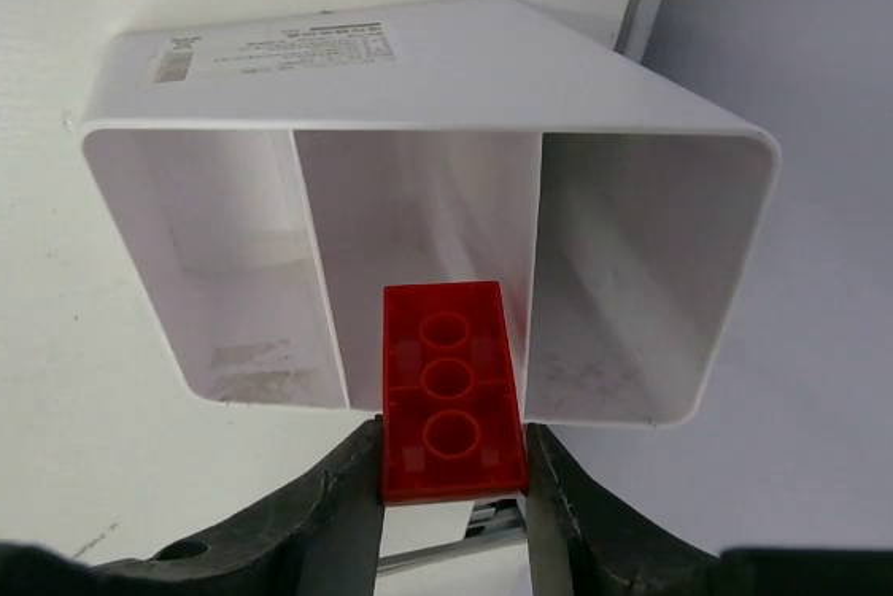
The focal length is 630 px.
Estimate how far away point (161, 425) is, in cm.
29.0
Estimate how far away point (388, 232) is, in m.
0.261
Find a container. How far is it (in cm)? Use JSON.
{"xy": [641, 218], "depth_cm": 19.1}
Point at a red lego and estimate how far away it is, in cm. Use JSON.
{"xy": [452, 393], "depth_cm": 14.8}
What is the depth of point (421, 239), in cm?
25.9
